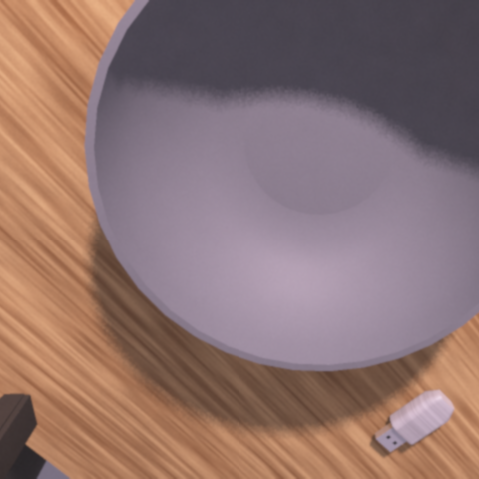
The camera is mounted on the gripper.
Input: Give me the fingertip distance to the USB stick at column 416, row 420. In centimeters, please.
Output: approx. 20.1 cm
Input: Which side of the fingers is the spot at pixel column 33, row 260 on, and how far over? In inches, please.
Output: left by 5.2 in
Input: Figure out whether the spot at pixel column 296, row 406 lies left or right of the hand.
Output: left
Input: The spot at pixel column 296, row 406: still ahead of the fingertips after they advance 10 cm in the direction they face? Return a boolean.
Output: true
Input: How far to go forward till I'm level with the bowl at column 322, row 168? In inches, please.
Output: approx. 6.0 in
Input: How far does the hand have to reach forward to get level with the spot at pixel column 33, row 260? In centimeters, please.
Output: approx. 15.5 cm
